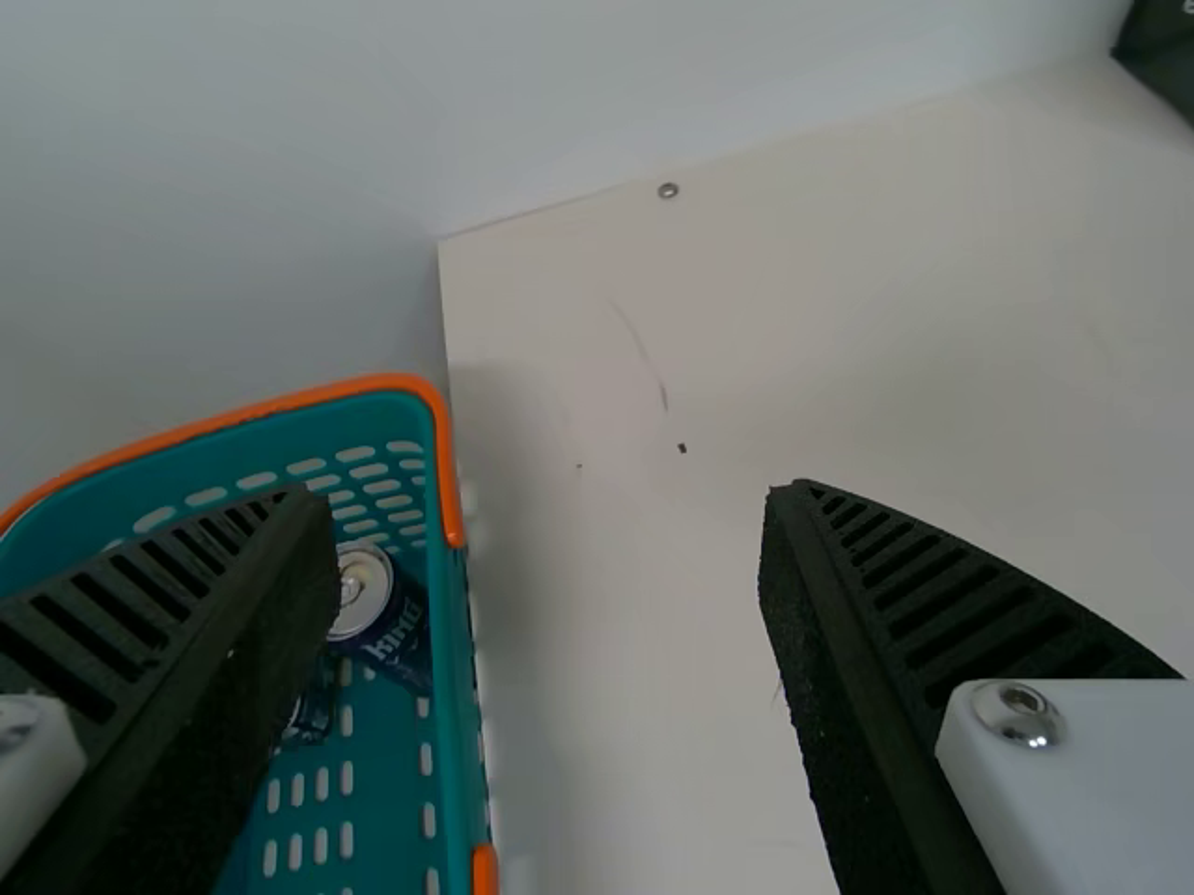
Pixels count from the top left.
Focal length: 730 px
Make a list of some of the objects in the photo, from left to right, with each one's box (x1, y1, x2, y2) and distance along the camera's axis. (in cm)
- teal plastic basket: [0, 375, 496, 895], 47.1 cm
- black object: [0, 487, 340, 895], 7.9 cm
- black object: [280, 653, 340, 748], 47.7 cm
- dark blue can: [328, 541, 431, 695], 37.5 cm
- black object: [759, 481, 1181, 895], 8.7 cm

